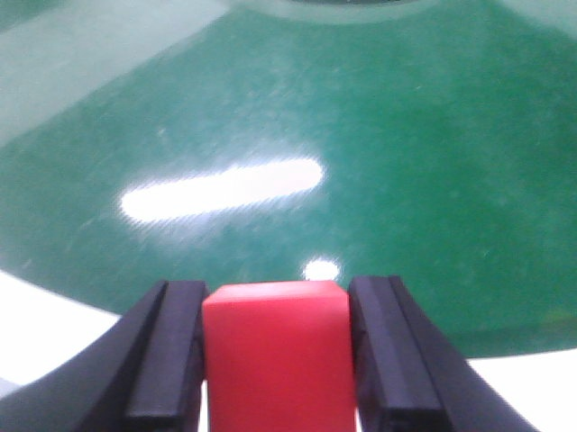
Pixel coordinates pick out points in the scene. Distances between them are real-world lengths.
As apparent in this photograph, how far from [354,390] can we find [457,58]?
0.525m

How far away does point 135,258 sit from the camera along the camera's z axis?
1.305 ft

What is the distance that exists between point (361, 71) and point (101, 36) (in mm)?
330

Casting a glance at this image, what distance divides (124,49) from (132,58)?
23 mm

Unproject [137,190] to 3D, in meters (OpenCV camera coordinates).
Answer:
(-0.138, -0.008, 0.438)

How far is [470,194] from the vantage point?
0.432 meters

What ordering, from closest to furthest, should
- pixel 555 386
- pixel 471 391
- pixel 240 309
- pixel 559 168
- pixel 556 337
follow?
pixel 471 391, pixel 240 309, pixel 555 386, pixel 556 337, pixel 559 168

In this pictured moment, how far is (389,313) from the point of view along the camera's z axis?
0.317 feet

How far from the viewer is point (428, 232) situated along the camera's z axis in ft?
1.341

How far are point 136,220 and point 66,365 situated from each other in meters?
0.352

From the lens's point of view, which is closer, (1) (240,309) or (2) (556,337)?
(1) (240,309)

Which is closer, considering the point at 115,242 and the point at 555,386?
the point at 555,386

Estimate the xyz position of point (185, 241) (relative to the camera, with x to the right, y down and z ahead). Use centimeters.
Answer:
(-8.5, 3.9, 40.7)

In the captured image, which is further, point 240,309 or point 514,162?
point 514,162

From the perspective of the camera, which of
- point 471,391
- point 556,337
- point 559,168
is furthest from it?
point 559,168

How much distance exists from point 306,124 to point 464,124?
168 mm

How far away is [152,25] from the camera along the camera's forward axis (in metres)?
0.584

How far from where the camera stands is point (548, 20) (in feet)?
1.921

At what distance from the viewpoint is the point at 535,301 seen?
0.375 m

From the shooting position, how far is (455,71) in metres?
0.529

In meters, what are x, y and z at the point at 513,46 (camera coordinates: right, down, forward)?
(0.288, -0.188, 0.554)

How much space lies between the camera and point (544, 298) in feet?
1.233

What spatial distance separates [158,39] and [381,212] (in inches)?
14.20
